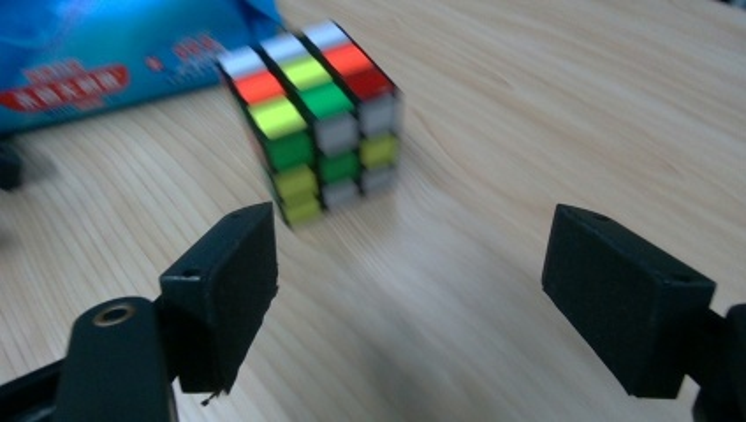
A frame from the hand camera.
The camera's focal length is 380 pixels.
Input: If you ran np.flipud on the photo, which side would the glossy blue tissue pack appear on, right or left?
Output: left
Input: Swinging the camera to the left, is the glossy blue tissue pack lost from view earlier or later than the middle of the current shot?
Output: later
